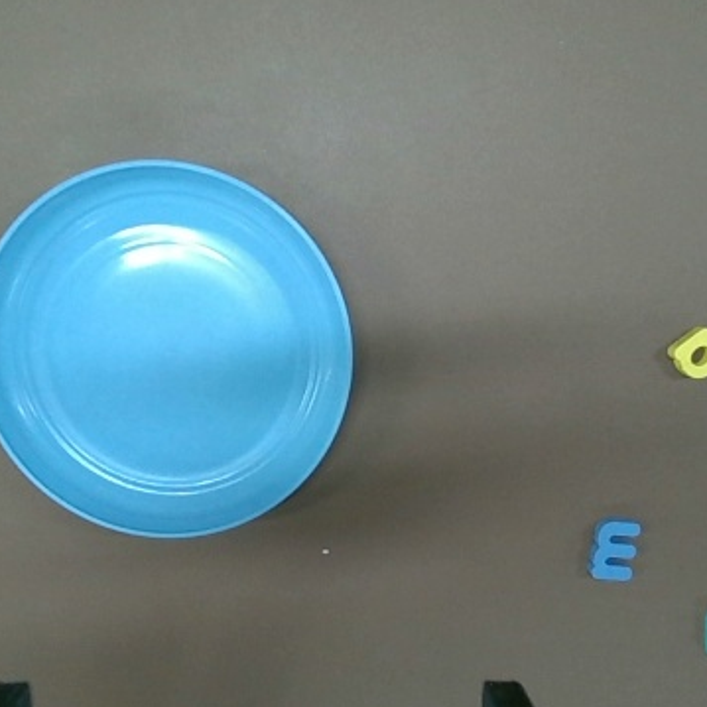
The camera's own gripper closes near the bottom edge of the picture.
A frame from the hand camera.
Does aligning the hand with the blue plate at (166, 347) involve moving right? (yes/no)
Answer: no
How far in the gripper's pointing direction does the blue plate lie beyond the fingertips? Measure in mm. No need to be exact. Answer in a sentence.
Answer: Looking down the gripper's axis, the fingertips are behind the blue plate by 255 millimeters.
